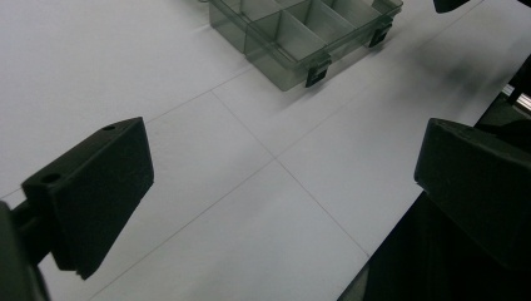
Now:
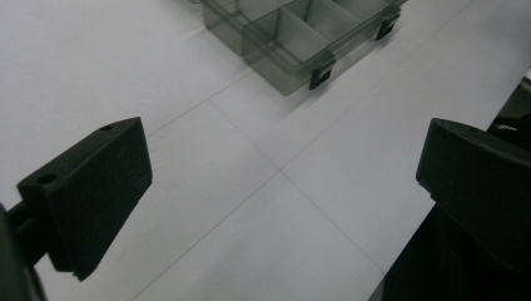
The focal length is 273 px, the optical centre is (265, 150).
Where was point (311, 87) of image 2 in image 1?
[307, 84]
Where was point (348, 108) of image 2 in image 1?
[341, 106]
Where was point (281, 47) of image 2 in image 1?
[281, 47]
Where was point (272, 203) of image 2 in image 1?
[267, 187]
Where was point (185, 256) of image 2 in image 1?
[183, 231]
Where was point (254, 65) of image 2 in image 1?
[255, 63]
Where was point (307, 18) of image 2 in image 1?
[306, 22]
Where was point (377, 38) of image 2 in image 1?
[370, 45]
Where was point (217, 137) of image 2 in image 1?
[217, 125]
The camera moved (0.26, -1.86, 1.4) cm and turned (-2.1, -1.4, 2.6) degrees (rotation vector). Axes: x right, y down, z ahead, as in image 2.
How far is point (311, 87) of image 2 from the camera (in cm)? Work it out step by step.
In image 1: (307, 84)
Lens distortion: small
With the camera's turn undone = (307, 84) rotated by (2.1, 1.4, -2.6) degrees = (311, 71)
Disparity in y = 71 - 87 = -16 px
Pixels from centre = 71 - 150 = -79 px
Depth = (focal length · move down - pixels from centre · move ahead) / disparity = (273 · (-1.86) - (-79) · 1.4) / (-16) = (-507.78 - (-110.6)) / (-16) = -397.18 / (-16) = 24.8 cm
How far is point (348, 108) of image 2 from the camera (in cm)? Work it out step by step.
In image 1: (341, 106)
Lens distortion: small
With the camera's turn undone = (341, 106) rotated by (2.1, 1.4, -2.6) degrees = (346, 92)
Disparity in y = 92 - 108 = -16 px
Pixels from centre = 92 - 150 = -58 px
Depth = (focal length · move down - pixels from centre · move ahead) / disparity = (273 · (-1.86) - (-58) · 1.4) / (-16) = (-507.78 - (-81.2)) / (-16) = -426.58 / (-16) = 26.7 cm
